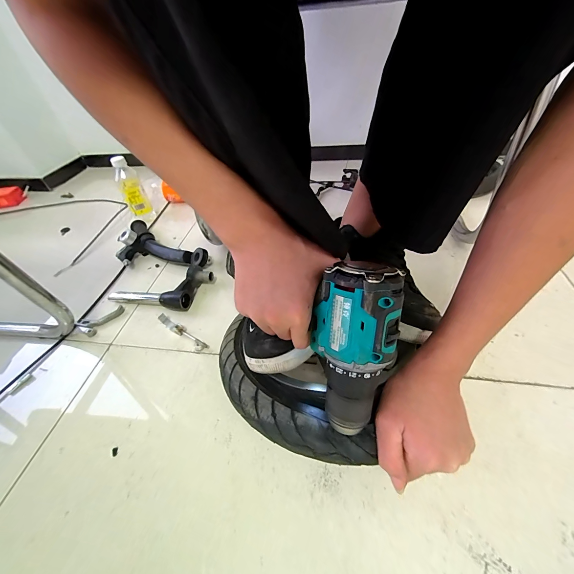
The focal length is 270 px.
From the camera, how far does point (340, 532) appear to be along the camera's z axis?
0.934 feet

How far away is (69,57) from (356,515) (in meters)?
0.49

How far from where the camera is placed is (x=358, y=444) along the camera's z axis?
0.25 m

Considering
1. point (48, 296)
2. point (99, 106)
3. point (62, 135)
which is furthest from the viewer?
point (62, 135)

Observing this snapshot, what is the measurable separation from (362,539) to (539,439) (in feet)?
0.80

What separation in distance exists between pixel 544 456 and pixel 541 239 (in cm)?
28.3

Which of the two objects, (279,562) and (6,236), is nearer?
(279,562)

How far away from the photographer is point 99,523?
0.31 m

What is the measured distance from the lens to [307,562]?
27.1cm

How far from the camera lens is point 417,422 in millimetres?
234

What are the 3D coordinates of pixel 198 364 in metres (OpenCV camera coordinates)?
(-0.140, 0.122, 0.434)

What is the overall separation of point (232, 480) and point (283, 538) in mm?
80

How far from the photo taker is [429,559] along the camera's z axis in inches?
10.52

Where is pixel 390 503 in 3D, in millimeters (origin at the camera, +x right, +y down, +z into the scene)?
(113, 236, 298)

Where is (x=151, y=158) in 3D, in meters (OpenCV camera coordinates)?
(-0.115, -0.108, 0.230)

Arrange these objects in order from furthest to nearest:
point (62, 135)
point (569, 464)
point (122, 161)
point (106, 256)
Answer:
point (62, 135) > point (106, 256) > point (122, 161) > point (569, 464)

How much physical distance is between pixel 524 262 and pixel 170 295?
19.80 inches

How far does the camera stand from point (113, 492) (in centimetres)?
33.0

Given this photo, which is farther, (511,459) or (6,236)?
(6,236)

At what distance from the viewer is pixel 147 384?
426 mm

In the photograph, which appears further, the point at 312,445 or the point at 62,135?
the point at 62,135

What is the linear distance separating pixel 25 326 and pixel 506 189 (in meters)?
0.72

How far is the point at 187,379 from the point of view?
0.42m
